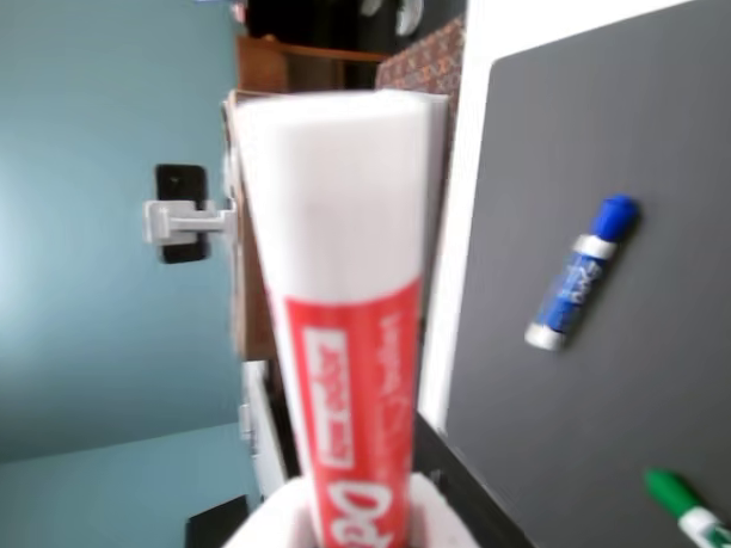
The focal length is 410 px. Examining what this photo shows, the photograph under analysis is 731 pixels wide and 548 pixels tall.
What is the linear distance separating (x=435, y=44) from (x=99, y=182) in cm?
227.6

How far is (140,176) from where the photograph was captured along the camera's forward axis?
249.1cm

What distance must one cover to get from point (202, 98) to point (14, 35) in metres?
0.94

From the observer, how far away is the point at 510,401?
0.38 m

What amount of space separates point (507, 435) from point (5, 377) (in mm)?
3224

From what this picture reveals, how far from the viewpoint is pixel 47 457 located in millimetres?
2775

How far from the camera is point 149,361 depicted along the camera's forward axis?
9.252 ft

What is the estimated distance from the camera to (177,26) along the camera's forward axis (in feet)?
7.69

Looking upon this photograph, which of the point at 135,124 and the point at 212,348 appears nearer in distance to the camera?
the point at 135,124

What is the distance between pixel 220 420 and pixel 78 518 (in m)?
0.99

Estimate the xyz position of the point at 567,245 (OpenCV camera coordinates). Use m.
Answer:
(0.152, -0.021, 0.311)

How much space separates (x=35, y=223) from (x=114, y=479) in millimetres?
1656

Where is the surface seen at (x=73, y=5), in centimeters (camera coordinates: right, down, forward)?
(-151.7, -139.7, 214.8)

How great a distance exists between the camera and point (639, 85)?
250 mm

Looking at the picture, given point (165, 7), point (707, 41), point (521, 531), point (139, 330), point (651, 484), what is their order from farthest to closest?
point (139, 330) > point (165, 7) > point (521, 531) > point (651, 484) > point (707, 41)

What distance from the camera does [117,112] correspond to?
7.743 feet

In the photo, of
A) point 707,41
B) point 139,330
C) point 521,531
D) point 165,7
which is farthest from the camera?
point 139,330

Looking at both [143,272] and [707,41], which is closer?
[707,41]

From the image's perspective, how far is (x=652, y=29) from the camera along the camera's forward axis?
24.0 cm

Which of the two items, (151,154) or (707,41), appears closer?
(707,41)

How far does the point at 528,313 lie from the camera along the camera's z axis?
1.162 feet

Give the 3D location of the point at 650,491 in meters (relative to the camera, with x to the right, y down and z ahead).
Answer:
(0.181, 0.138, 0.259)

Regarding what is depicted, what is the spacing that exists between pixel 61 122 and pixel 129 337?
132.6cm
